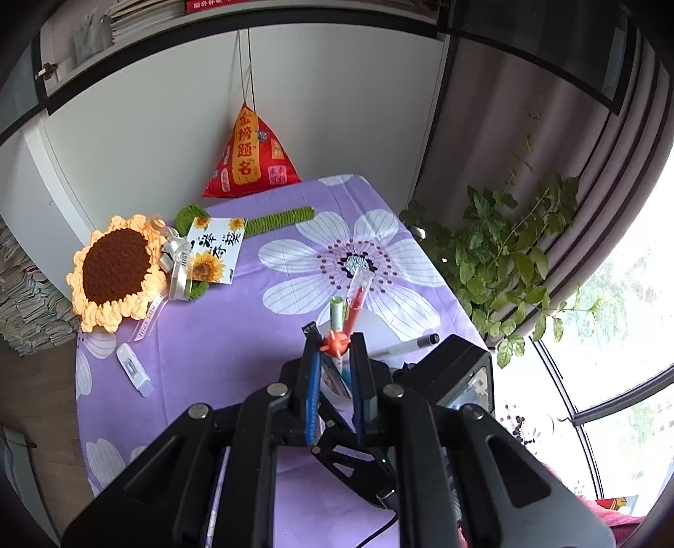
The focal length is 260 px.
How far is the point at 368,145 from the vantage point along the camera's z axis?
673mm

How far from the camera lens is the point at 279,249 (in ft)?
1.179

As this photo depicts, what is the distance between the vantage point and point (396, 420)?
6.9 centimetres

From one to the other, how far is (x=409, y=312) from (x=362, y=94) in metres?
0.547

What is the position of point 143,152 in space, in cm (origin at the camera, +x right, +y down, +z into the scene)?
(-43.7, -27.5, 40.5)

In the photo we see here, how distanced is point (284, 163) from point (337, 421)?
1.439ft

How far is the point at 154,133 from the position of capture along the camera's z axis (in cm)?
38.9

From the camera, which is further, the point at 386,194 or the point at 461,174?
the point at 386,194

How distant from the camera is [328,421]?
0.192m

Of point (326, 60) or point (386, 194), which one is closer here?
point (326, 60)

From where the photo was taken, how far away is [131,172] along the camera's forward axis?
42.1 centimetres

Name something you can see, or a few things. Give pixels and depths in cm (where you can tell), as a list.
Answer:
- cup (375, 327)
- red triangular pouch (249, 156): 43.3 cm
- crochet sunflower (114, 274)
- leafy plant (506, 261): 53.1 cm
- card (215, 249): 32.0 cm
- green pen (337, 310): 12.2 cm

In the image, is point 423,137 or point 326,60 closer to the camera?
point 326,60

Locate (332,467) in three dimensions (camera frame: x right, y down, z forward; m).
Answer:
(-0.005, 0.144, 0.156)

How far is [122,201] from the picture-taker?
0.457 metres

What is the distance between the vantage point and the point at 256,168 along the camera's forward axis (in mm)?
441

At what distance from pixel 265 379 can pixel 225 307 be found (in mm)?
106

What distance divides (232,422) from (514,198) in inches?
26.03
